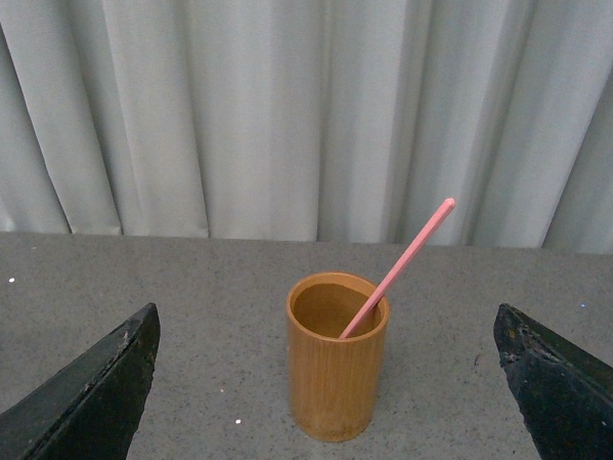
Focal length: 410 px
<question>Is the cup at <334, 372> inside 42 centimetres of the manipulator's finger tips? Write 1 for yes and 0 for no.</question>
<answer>1</answer>
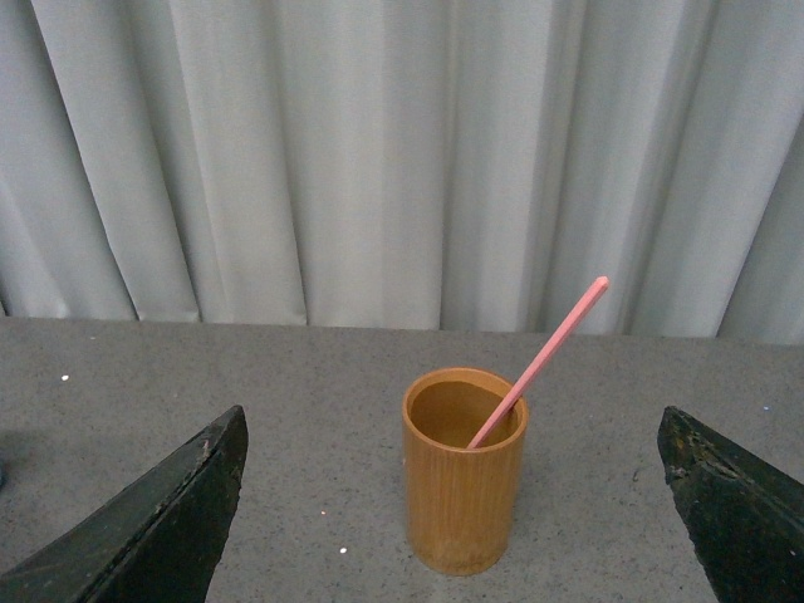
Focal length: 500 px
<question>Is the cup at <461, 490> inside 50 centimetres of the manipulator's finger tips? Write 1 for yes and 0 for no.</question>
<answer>1</answer>
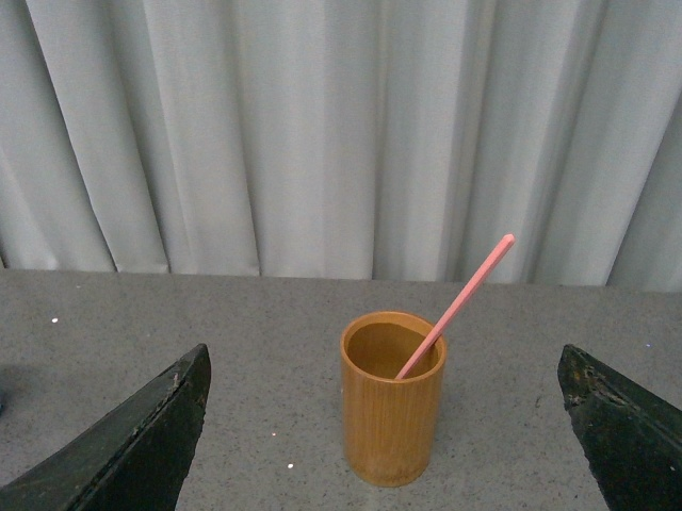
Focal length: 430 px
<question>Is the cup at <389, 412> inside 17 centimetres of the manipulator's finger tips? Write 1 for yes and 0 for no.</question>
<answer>0</answer>
